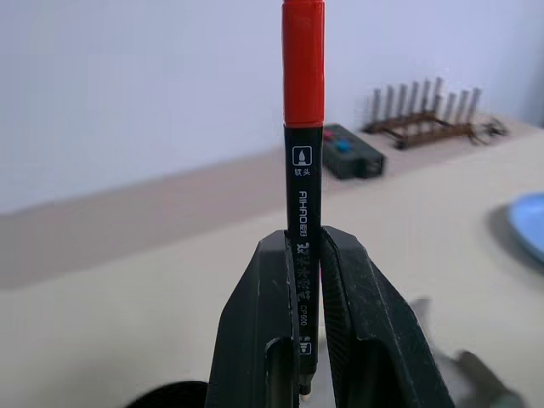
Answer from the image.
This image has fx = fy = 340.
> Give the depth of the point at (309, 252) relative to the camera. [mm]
99 mm
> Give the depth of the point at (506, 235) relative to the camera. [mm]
434 mm
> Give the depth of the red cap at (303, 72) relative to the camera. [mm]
84 mm
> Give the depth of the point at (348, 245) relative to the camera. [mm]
86 mm
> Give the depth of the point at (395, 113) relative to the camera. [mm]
756 mm
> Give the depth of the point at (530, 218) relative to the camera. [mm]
449 mm
